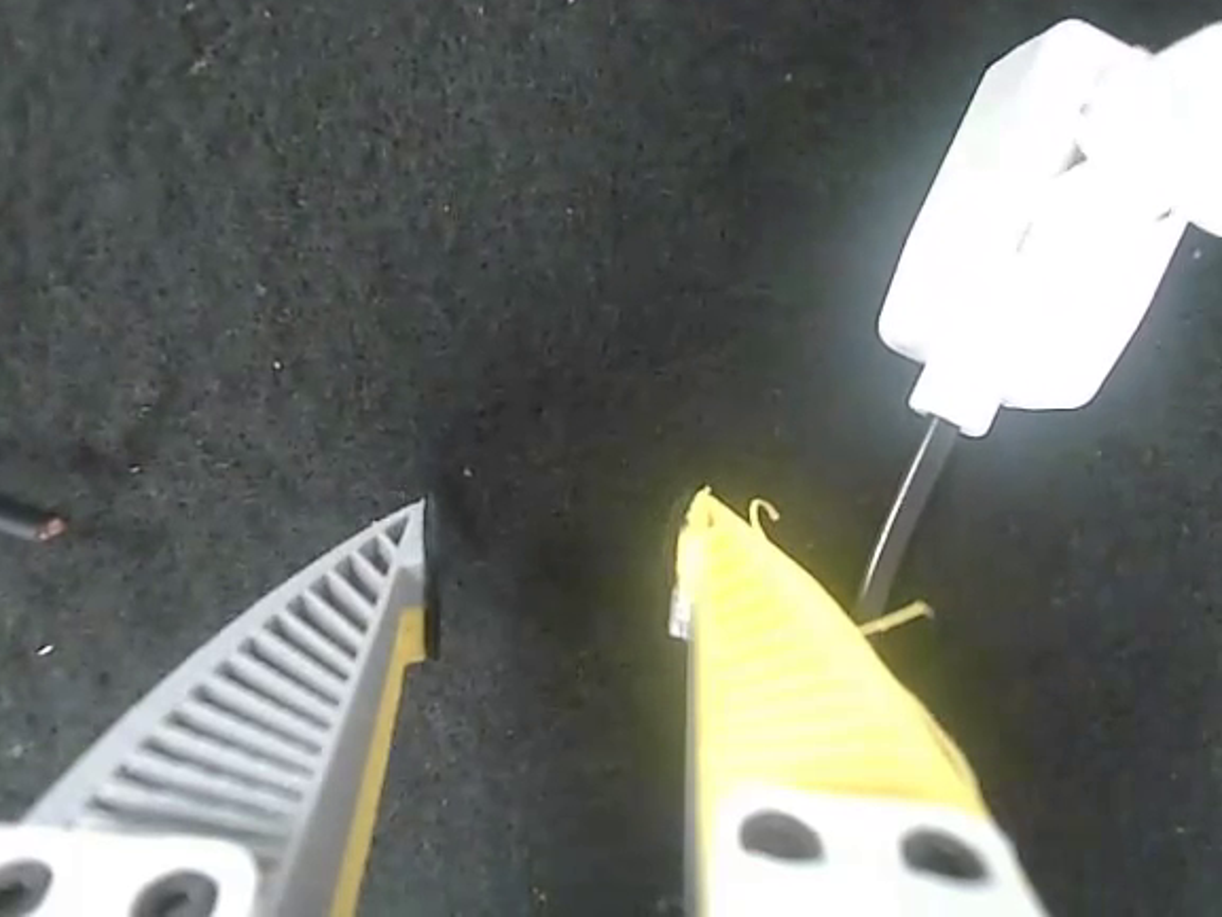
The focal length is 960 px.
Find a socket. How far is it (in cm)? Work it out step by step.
Pixel: (1034, 219)
Endpoints: (976, 437), (1157, 54)
Size in pixels = √((1157 - 976)² + (437 - 54)²) = 424 px
True size ≈ 5.4 cm
Distance = focal length · true size / size in pixels = 960 · 5.4 / 424 = 12.2 cm
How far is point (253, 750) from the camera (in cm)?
8.7
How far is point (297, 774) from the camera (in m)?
0.084
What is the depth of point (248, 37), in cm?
14.2
